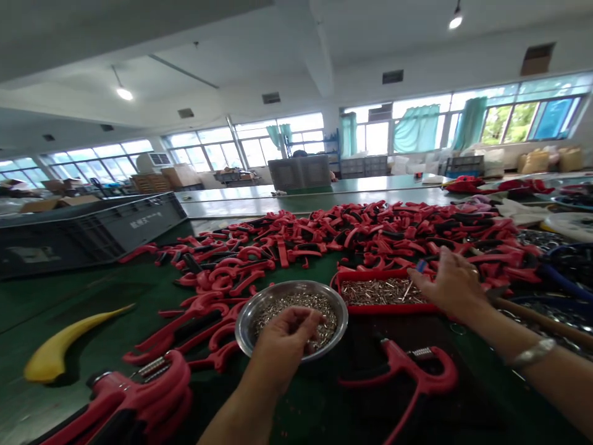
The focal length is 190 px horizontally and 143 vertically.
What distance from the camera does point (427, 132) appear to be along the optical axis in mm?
4886

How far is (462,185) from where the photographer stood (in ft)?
3.65

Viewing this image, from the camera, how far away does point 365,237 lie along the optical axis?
586 mm

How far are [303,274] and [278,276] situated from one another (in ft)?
0.22

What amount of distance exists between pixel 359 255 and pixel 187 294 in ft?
1.62

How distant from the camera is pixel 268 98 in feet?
16.96

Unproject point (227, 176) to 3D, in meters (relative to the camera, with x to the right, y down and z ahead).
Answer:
(-2.395, -2.127, 7.090)

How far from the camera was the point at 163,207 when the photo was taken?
3.538 ft

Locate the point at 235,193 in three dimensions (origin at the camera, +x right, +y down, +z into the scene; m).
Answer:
(-2.118, -1.320, 7.007)

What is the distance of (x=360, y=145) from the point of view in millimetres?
5108

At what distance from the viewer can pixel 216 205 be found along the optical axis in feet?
25.55

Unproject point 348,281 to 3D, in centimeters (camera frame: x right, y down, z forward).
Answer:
(12.3, 18.2, 43.5)

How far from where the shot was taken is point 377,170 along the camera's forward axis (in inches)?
188.11

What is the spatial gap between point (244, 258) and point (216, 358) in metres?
0.32

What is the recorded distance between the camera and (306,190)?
1928mm

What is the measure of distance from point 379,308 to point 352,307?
50 millimetres

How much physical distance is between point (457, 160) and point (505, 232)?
5888 millimetres
